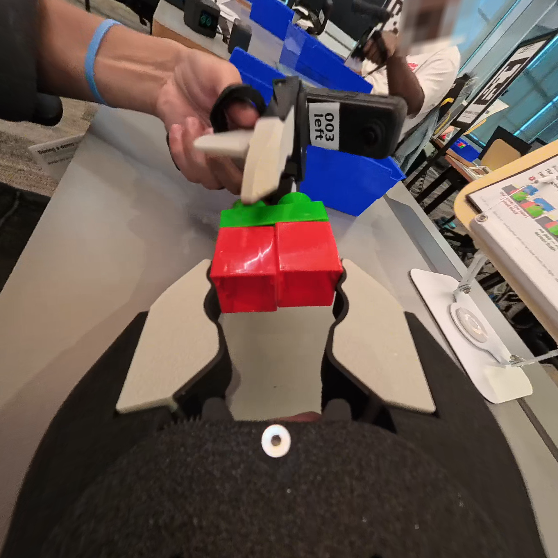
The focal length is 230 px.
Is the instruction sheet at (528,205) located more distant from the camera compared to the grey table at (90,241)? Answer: Yep.
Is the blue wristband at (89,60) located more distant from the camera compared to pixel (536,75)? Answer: Nope.
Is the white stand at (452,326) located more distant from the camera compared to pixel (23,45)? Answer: Yep.
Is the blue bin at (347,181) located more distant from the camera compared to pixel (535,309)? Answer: Yep.
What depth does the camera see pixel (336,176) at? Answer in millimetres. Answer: 370
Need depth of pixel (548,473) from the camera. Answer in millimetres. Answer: 287
